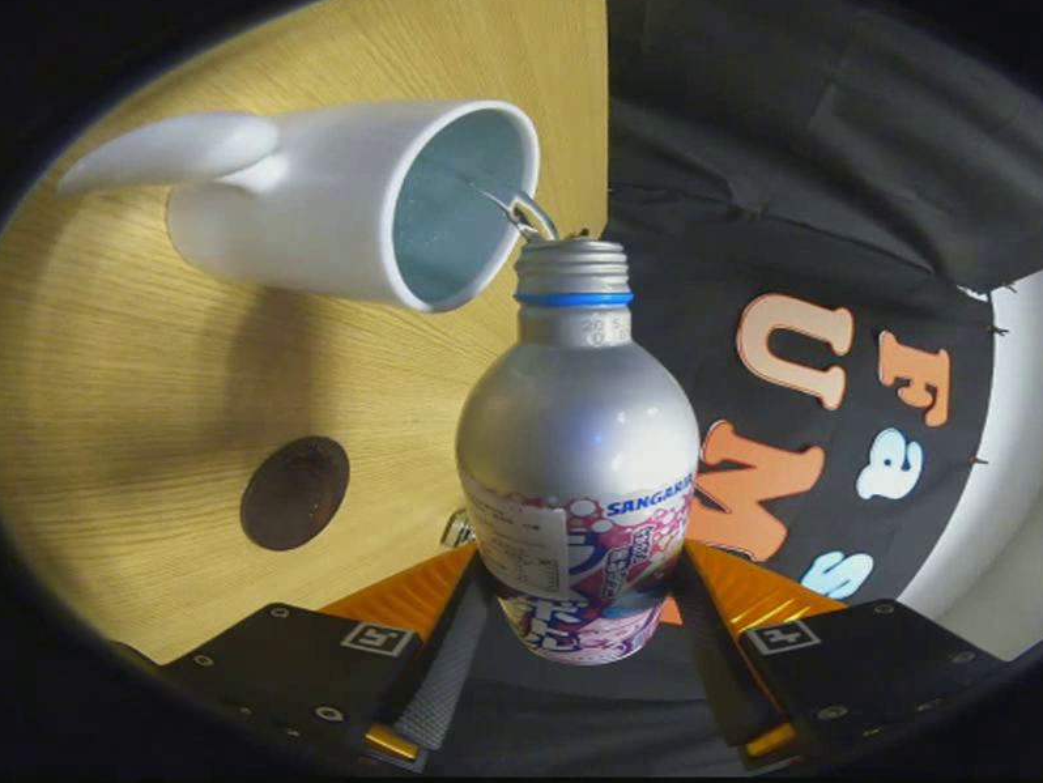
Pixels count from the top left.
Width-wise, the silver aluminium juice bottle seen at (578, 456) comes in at 2.5 in.
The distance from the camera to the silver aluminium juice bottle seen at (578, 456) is 3.6 in.
